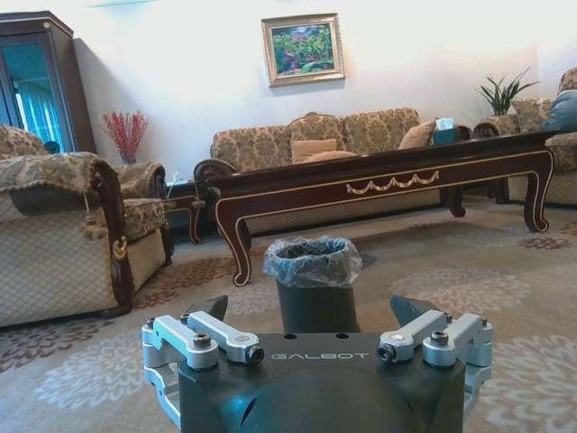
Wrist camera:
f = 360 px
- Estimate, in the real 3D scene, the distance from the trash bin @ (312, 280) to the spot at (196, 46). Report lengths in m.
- roughly 3.35 m
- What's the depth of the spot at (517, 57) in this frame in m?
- 3.89 m, roughly.
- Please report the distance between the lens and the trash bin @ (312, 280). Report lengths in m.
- Around 0.93 m.
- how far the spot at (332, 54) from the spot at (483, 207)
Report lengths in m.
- Best guess: 2.15 m.
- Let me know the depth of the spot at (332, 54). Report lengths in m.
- Around 3.66 m.
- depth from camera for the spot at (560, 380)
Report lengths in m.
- Looks like 0.70 m.
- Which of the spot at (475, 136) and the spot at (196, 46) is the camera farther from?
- The spot at (196, 46) is further.
